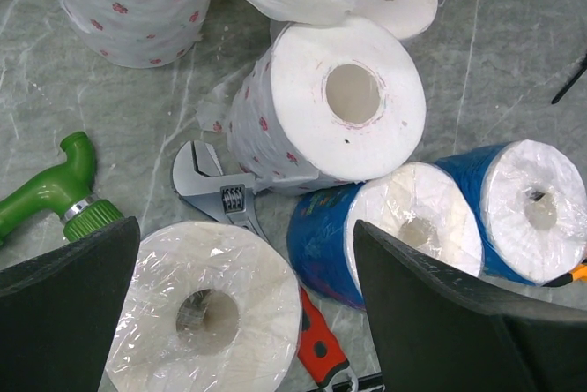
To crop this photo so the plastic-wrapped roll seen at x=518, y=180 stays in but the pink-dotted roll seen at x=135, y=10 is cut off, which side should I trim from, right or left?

left

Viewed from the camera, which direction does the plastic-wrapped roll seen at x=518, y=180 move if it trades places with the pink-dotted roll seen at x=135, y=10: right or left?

left

